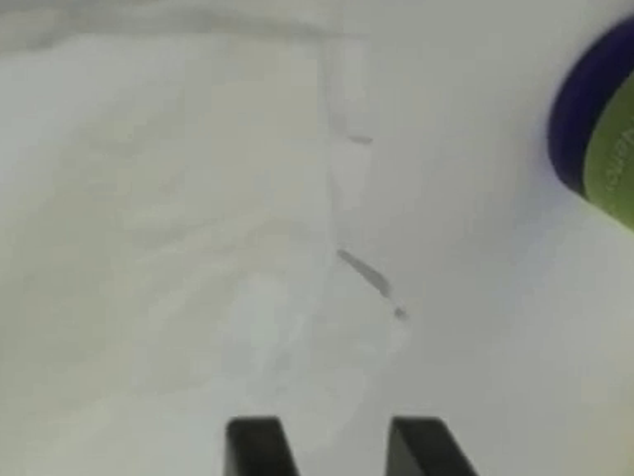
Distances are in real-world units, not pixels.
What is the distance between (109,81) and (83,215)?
0.030m

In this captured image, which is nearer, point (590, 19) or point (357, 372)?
point (590, 19)

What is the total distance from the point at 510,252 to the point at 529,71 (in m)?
0.058

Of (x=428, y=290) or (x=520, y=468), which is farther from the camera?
(x=520, y=468)

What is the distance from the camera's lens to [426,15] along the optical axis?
0.932ft

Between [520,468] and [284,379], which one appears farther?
[520,468]

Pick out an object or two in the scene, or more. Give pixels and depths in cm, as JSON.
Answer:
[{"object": "white napkin", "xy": [121, 247], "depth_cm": 26.5}]

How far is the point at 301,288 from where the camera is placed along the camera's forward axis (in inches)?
12.14

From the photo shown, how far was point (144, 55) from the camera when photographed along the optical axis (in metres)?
0.243

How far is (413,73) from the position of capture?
0.292m

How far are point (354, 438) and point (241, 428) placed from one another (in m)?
0.200

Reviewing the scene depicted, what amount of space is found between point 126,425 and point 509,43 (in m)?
0.130

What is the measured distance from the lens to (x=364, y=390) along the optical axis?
34.8 cm

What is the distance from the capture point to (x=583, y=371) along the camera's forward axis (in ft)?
1.355

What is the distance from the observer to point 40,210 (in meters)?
0.247

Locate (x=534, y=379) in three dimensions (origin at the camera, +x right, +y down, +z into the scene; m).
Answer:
(0.067, 0.045, 0.398)

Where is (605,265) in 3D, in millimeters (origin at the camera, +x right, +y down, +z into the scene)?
(84, 9, 384)

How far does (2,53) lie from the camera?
0.731 ft
